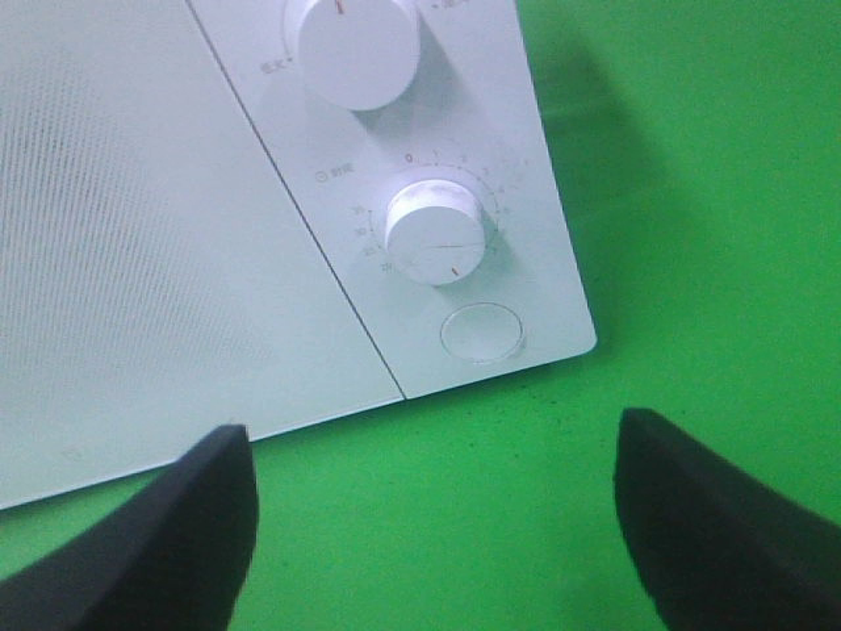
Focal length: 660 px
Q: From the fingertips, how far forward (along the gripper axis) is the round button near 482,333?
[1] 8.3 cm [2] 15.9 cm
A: [2] 15.9 cm
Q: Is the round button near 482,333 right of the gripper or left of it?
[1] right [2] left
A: [1] right
